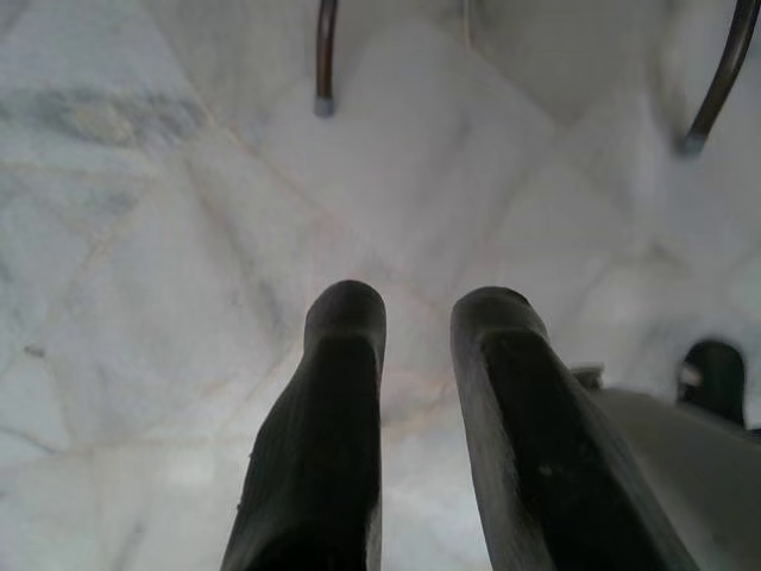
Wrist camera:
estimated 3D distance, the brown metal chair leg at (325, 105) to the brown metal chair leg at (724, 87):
44.4 centimeters
